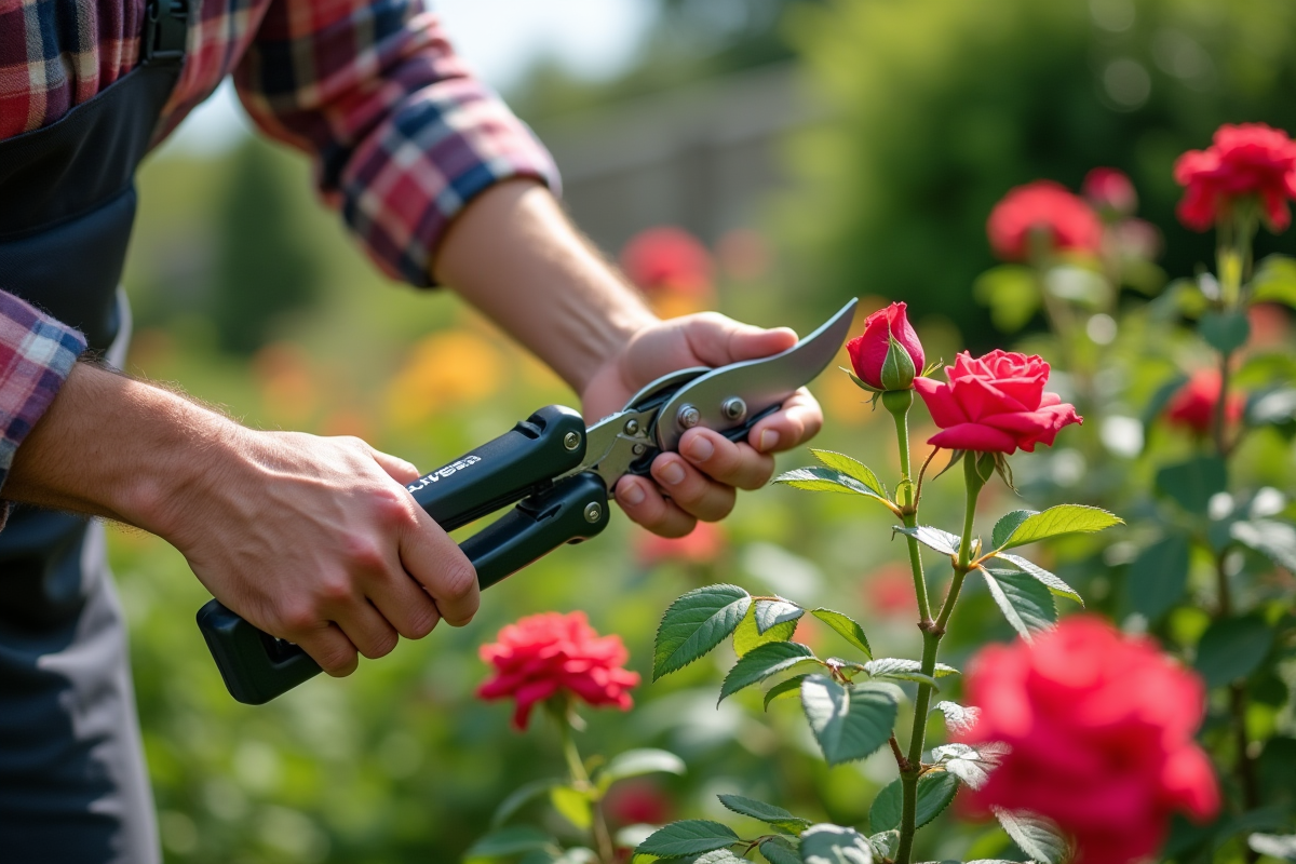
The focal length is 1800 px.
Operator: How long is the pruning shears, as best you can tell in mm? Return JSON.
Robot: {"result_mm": 360}
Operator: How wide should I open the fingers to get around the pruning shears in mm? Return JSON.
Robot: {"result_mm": 65}
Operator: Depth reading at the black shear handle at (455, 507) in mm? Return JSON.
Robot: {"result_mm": 851}
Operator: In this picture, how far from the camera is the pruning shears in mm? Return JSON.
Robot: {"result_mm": 905}
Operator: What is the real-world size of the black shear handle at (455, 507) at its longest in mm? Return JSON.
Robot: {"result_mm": 205}
